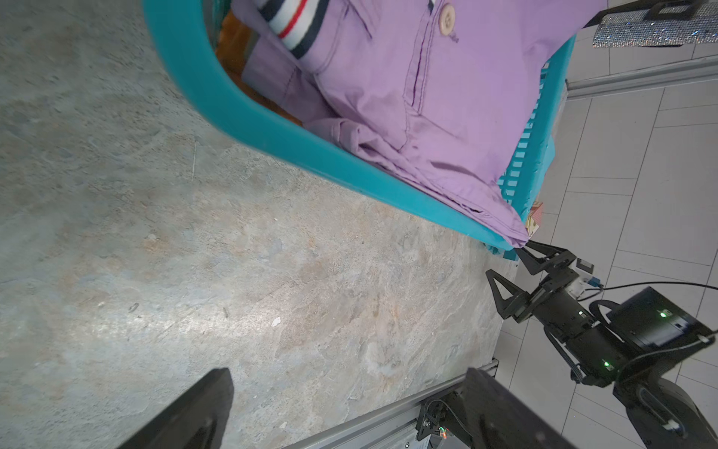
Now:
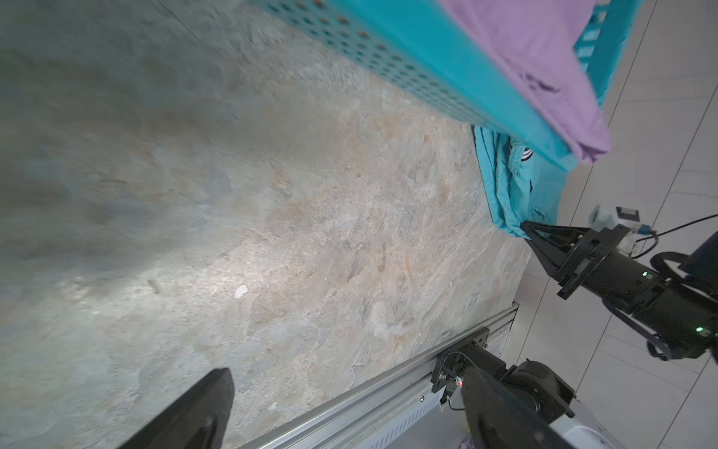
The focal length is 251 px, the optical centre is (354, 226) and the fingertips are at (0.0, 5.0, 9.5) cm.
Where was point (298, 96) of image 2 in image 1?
[329, 193]
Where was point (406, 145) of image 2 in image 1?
[397, 222]
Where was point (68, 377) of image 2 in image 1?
[164, 371]
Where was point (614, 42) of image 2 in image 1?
[530, 173]
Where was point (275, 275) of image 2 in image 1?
[300, 312]
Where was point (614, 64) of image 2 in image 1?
[532, 184]
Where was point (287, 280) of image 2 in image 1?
[307, 316]
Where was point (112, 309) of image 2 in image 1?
[199, 326]
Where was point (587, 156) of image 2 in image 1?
[516, 243]
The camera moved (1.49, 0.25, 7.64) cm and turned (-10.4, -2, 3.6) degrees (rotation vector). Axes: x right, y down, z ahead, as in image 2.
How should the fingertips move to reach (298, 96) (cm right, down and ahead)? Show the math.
Same point in image 1: (329, 193)
Lens distortion: small, but non-square pixels can throw off triangulation
Estimated depth ≈ 15.1 cm
Right of the camera ≈ -3.4 cm
Down from the camera ≈ -7.3 cm
From the fingertips = (right, down, depth) − fingertips = (-3.4, -7.3, 15.1) − (0.0, 5.0, 9.5) = (-3.4, -12.3, 5.6) cm
Would the fingertips close on that exact spot? no
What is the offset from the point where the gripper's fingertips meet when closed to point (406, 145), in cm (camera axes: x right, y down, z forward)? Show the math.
Same point in image 1: (397, 222)
Lens distortion: small, but non-square pixels can throw off triangulation
Estimated depth ≈ 22.5 cm
Right of the camera ≈ 4.6 cm
Down from the camera ≈ -6.8 cm
From the fingertips = (right, down, depth) − fingertips = (4.6, -6.8, 22.5) − (0.0, 5.0, 9.5) = (4.6, -11.8, 13.0) cm
Would the fingertips close on that exact spot? no
